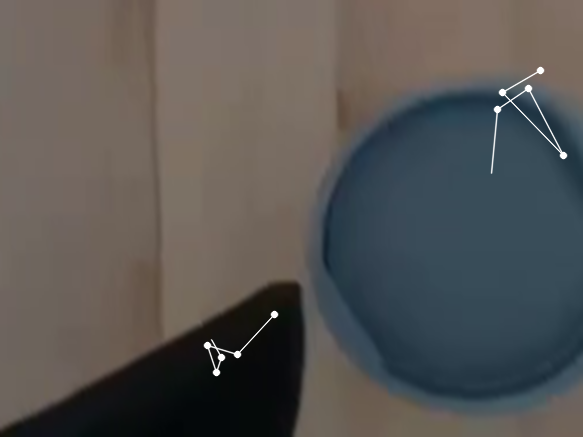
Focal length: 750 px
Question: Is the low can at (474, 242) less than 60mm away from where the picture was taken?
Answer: No.

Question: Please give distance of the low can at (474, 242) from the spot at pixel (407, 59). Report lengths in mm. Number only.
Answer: 70

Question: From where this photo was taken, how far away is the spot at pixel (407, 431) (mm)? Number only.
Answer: 210

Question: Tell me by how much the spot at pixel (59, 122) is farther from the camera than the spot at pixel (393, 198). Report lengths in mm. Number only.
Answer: 62

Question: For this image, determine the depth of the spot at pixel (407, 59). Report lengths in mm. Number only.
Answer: 204

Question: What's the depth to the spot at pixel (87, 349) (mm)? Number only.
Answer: 219

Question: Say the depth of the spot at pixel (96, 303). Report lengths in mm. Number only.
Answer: 218

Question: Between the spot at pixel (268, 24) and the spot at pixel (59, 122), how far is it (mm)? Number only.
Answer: 61

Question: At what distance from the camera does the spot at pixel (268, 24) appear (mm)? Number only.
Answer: 208

